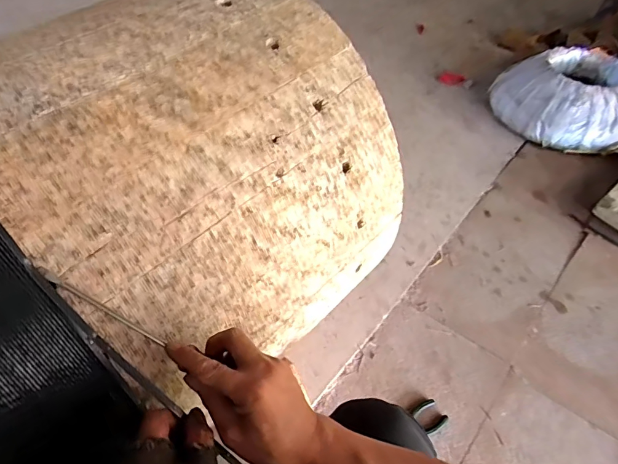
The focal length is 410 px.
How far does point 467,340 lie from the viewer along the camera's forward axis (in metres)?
1.072

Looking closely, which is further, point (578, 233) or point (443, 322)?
point (578, 233)

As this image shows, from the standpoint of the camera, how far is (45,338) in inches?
12.69

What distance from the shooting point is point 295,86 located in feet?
1.671

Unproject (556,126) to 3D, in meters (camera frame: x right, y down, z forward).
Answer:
(0.730, -0.312, 1.387)

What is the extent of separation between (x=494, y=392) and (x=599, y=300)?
0.395 metres

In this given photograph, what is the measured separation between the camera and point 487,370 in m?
1.026

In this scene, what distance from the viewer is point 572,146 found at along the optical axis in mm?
1399

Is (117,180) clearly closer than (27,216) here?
No

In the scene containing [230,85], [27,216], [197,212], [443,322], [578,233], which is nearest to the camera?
[27,216]

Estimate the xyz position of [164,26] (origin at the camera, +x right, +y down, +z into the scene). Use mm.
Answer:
(-174, -245, 481)

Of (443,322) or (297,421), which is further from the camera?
(443,322)

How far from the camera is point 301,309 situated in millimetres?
564

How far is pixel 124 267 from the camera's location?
1.208ft

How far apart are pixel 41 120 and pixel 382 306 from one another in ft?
2.966

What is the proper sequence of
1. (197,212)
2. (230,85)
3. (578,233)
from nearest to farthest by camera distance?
(197,212), (230,85), (578,233)

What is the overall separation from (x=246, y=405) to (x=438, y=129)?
1.280 metres

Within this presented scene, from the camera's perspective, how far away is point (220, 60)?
0.478 m

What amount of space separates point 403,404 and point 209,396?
73.7 cm

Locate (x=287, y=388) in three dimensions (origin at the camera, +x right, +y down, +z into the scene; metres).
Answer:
(-0.020, 0.136, 0.351)

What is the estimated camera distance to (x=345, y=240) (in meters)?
0.580

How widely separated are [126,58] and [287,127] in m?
0.195

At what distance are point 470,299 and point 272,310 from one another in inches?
31.18
